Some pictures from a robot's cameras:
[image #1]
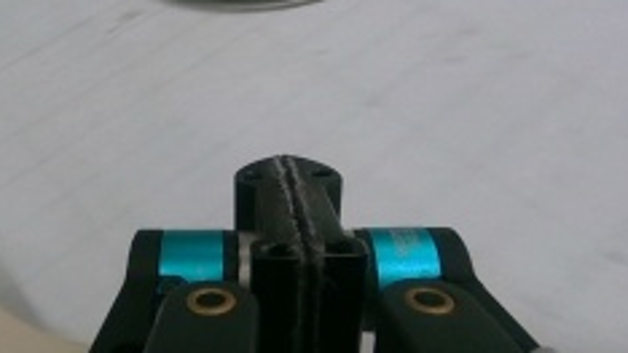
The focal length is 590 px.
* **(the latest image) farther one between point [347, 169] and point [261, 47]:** point [261, 47]
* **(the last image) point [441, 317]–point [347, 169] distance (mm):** 118
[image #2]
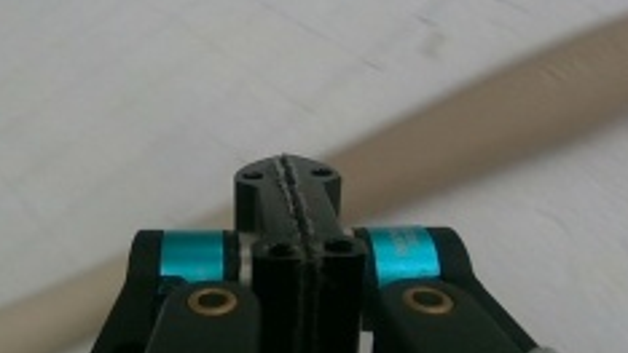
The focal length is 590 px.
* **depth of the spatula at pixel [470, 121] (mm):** 155
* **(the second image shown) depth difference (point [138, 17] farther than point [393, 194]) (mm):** 44
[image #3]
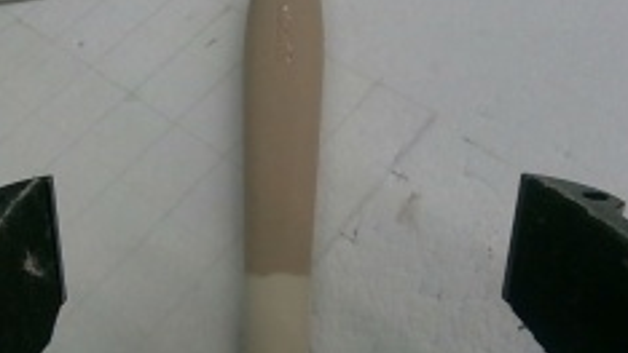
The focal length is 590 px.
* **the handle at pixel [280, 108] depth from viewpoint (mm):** 163
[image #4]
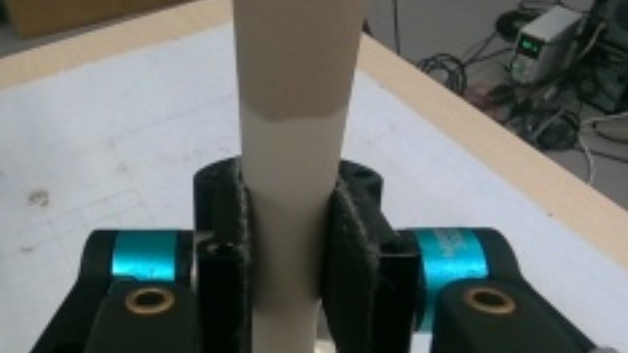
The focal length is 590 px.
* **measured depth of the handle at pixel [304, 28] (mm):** 73
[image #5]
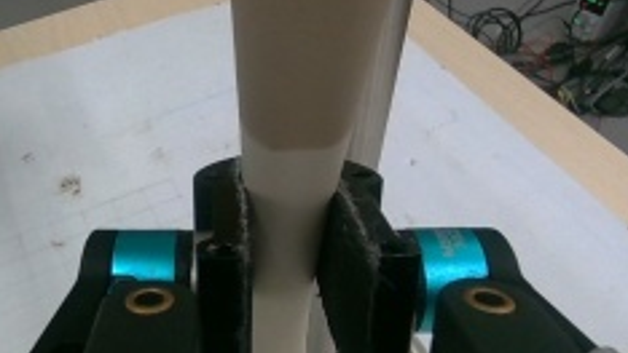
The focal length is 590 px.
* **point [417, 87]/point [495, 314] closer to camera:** point [495, 314]
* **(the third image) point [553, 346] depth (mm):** 94
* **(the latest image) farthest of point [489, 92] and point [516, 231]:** point [489, 92]
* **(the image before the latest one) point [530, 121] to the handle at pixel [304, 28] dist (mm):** 1686
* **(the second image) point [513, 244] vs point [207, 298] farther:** point [513, 244]
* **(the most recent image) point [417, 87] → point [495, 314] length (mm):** 473
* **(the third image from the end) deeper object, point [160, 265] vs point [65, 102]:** point [65, 102]
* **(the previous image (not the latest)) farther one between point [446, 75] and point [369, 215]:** point [446, 75]
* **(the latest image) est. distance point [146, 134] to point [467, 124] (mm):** 263
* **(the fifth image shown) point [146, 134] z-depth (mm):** 470
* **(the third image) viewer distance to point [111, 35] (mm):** 191
